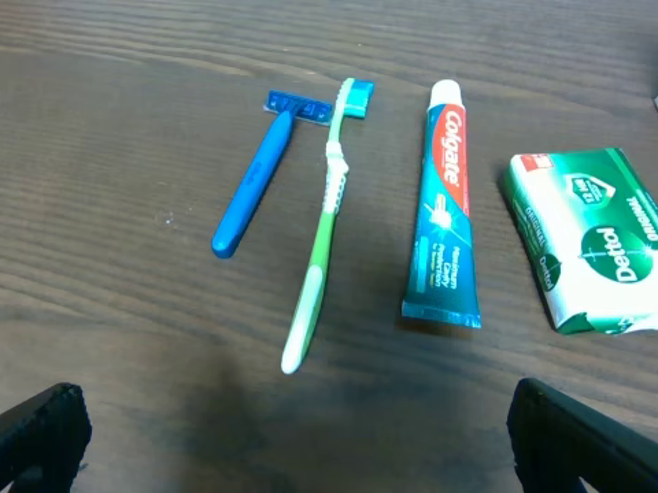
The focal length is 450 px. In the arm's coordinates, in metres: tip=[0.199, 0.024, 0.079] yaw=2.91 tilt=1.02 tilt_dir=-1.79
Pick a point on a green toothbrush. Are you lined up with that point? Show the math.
Green toothbrush: at (355, 93)
Going straight down, the gripper lands at: (288, 460)
Offset right in the picture ≈ 0.040 m
Offset up in the picture ≈ 0.198 m
Picture right, in the arm's axes = (cos(yaw), sin(yaw)) = (cos(2.91), sin(2.91)) = (-0.973, 0.230)
Picture up, in the arm's axes = (-sin(yaw), cos(yaw)) = (-0.230, -0.973)
Move = offset right · picture right + offset up · picture up = 0.040 · (-0.973, 0.230) + 0.198 · (-0.230, -0.973) = (-0.084, -0.183) m
New position = tip + move = (0.199, 0.024) + (-0.084, -0.183) = (0.115, -0.159) m
Length of the move = √((-0.084)² + (-0.183)²) = 0.201 m
Lined up (within 0.02 m)? 0.201 ≥ 0.02, so no
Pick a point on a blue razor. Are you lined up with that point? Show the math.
Blue razor: at (294, 107)
Going straight down, the gripper lands at: (288, 460)
Offset right in the picture ≈ 0.003 m
Offset up in the picture ≈ 0.190 m
Picture right, in the arm's axes = (cos(yaw), sin(yaw)) = (cos(2.91), sin(2.91)) = (-0.973, 0.230)
Picture up, in the arm's axes = (-sin(yaw), cos(yaw)) = (-0.230, -0.973)
Move = offset right · picture right + offset up · picture up = 0.003 · (-0.973, 0.230) + 0.190 · (-0.230, -0.973) = (-0.047, -0.184) m
New position = tip + move = (0.199, 0.024) + (-0.047, -0.184) = (0.152, -0.160) m
Length of the move = √((-0.047)² + (-0.184)²) = 0.190 m
Lined up (within 0.02 m)? 0.190 ≥ 0.02, so no
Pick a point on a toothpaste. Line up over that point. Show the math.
Toothpaste: at (440, 300)
Going straight down, the gripper lands at: (288, 460)
Offset right in the picture ≈ 0.067 m
Offset up in the picture ≈ 0.063 m
Picture right, in the arm's axes = (cos(yaw), sin(yaw)) = (cos(2.91), sin(2.91)) = (-0.973, 0.230)
Picture up, in the arm's axes = (-sin(yaw), cos(yaw)) = (-0.230, -0.973)
Move = offset right · picture right + offset up · picture up = 0.067 · (-0.973, 0.230) + 0.063 · (-0.230, -0.973) = (-0.080, -0.046) m
New position = tip + move = (0.199, 0.024) + (-0.080, -0.046) = (0.119, -0.022) m
Length of the move = √((-0.080)² + (-0.046)²) = 0.092 m
Lined up to begin with (within 0.02 m)? 0.092 ≥ 0.02, so no
